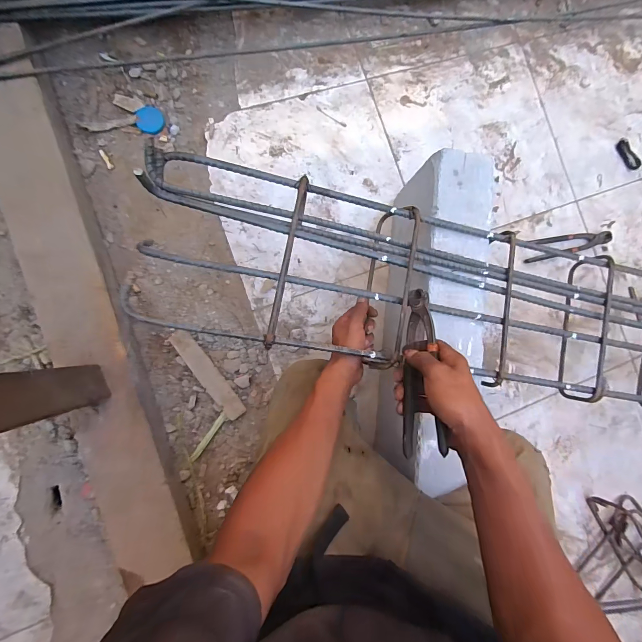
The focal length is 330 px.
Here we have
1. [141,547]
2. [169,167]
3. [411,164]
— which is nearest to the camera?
[141,547]

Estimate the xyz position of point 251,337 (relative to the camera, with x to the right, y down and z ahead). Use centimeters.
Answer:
(-9.6, 2.3, 46.1)

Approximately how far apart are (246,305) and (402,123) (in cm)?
52.9

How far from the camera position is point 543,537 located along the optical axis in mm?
284

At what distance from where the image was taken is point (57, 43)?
64.2 cm

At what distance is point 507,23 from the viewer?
0.776m

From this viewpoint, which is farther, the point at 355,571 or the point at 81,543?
the point at 81,543

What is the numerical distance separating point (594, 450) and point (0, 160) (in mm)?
1333

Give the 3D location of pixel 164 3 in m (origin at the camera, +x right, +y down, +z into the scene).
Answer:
(-0.280, -0.569, 0.600)

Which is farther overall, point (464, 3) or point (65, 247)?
point (464, 3)

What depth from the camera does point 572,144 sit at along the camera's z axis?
790 millimetres

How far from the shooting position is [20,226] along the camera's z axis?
0.576 m

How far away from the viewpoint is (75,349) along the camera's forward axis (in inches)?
22.35

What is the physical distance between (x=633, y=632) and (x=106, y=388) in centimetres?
121.6

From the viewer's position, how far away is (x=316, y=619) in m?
0.290

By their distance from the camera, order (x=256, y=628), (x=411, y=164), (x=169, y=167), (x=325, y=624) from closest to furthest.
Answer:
(x=256, y=628) → (x=325, y=624) → (x=169, y=167) → (x=411, y=164)

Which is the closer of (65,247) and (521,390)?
(65,247)

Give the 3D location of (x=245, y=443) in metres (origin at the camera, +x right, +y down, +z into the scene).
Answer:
(-0.149, 0.243, 0.664)

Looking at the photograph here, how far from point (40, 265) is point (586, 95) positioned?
1.227m

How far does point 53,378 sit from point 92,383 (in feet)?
0.246

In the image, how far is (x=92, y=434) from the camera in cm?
57.1

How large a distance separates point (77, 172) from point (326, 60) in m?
0.557

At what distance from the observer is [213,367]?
65.6 centimetres
